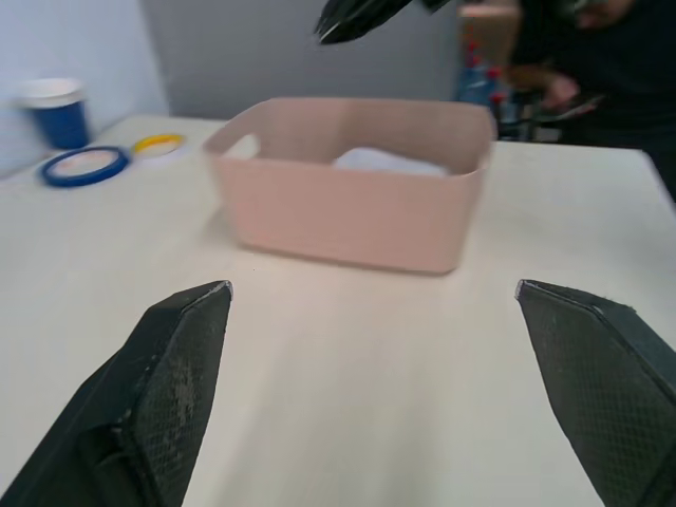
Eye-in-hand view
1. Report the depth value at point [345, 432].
24.3 cm.
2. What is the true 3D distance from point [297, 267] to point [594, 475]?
31.2 cm.
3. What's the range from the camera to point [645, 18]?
82.3 cm.
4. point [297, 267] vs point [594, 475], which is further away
Point [297, 267].
